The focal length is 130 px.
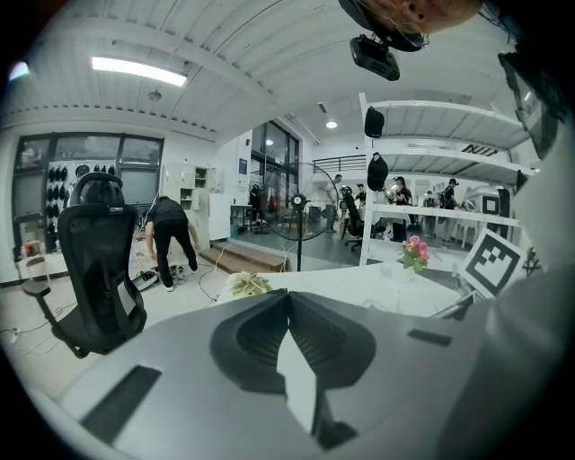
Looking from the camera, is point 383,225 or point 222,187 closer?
point 383,225

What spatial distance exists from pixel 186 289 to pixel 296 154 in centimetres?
707.9

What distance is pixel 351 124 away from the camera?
478.3 centimetres

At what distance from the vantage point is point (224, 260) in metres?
2.07

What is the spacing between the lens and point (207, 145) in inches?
105.31

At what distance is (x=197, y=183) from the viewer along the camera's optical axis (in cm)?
240.3

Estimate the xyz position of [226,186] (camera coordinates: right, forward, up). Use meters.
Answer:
(-1.550, 3.244, 1.059)

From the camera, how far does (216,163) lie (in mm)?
2927

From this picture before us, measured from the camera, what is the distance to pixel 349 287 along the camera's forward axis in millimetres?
361

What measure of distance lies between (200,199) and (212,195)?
254 mm

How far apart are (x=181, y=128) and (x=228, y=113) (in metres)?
1.11

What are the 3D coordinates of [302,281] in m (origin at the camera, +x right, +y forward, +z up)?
(0.047, 0.395, -0.167)

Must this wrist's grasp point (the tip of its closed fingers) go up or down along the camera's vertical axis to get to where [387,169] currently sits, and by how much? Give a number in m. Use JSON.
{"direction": "up", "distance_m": 0.440}

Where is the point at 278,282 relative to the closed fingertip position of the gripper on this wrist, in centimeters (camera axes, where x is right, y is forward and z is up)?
(-3.2, 28.3, -11.5)

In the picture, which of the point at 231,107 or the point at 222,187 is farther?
the point at 222,187

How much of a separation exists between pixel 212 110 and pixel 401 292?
3.38 meters

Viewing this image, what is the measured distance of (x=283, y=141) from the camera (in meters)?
5.62

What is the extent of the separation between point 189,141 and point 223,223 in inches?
80.41

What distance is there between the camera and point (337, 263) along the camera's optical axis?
65.57 inches

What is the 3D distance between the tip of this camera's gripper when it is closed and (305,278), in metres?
0.33

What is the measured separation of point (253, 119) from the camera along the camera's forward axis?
2117 mm

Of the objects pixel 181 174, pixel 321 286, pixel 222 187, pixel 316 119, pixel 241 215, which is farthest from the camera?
pixel 316 119

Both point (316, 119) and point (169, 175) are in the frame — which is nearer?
point (169, 175)

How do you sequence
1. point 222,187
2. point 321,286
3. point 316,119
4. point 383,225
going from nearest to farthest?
point 321,286 → point 383,225 → point 222,187 → point 316,119

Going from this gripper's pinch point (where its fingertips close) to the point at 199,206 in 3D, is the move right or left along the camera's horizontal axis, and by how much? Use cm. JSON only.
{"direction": "left", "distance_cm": 170.5}

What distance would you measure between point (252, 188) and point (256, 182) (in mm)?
371

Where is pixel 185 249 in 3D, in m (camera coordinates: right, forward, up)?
(-1.395, 1.594, -0.304)
